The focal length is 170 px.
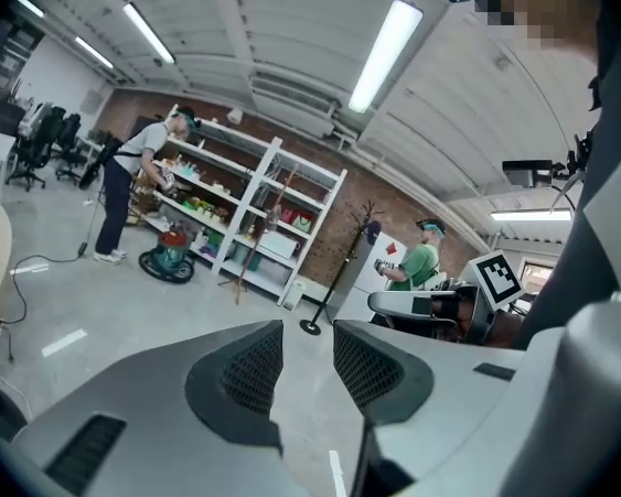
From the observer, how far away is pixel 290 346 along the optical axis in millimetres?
1468

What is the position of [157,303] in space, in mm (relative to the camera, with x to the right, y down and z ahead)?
(-1226, 461, 1012)

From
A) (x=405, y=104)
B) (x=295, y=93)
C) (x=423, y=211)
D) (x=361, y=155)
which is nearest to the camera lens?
(x=405, y=104)

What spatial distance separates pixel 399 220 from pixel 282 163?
7.265 ft

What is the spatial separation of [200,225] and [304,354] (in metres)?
2.351

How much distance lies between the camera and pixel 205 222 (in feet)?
6.308

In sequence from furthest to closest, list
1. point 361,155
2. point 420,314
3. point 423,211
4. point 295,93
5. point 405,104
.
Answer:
1. point 423,211
2. point 361,155
3. point 295,93
4. point 405,104
5. point 420,314

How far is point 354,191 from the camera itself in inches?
103.63

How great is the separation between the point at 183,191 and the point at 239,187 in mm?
1098

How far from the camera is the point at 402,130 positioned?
5.717 ft

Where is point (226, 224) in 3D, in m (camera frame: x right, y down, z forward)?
(-1.224, -0.349, 2.243)

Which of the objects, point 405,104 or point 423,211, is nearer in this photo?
point 405,104

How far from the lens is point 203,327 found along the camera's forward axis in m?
1.119

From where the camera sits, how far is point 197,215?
6.292 ft

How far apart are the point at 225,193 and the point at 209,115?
2066mm

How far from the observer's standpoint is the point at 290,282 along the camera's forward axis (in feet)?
6.814

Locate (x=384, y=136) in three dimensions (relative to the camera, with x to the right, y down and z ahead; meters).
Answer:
(1.098, -1.643, 2.025)

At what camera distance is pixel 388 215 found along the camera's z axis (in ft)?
8.929

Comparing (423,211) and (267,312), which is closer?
(267,312)

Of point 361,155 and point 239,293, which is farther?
point 361,155

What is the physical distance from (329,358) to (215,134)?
11.512 feet

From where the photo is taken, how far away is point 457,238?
2864mm

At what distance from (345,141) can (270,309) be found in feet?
8.630
